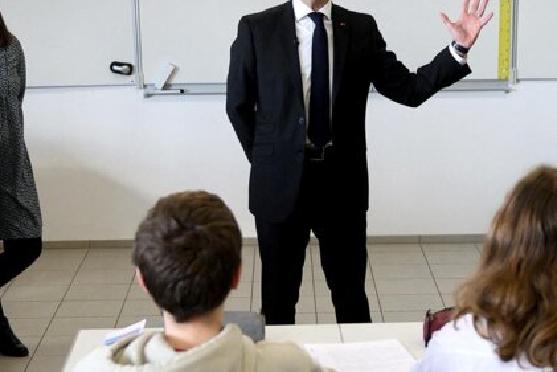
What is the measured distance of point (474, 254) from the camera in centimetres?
543

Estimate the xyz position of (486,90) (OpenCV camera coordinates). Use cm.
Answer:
(109, -50, 543)

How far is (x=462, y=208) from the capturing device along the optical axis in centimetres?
560

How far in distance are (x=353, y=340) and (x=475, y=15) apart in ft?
4.43

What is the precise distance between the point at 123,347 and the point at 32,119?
3.82m

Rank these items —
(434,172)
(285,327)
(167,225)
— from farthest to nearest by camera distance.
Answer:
(434,172)
(285,327)
(167,225)

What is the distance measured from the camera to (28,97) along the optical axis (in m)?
5.43

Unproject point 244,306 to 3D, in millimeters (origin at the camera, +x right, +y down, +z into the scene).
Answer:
(-153, 540, 4728)

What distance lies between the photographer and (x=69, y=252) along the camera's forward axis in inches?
221

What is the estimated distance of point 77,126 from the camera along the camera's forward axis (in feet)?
18.0

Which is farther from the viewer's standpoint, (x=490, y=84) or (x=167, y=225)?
(x=490, y=84)

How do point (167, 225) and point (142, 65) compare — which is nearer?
point (167, 225)

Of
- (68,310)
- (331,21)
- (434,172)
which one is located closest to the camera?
(331,21)

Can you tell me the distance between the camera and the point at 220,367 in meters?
1.70

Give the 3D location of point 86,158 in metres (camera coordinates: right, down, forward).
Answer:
(-1.00, -0.15, 5.55)

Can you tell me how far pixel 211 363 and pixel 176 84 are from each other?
12.5 feet

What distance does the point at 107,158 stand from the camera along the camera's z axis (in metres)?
5.55

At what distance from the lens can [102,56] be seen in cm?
536

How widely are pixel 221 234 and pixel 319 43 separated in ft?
5.39

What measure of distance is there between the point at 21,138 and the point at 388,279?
74.7 inches

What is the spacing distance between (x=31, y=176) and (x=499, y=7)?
99.4 inches

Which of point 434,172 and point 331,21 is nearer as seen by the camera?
point 331,21

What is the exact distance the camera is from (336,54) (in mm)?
3352
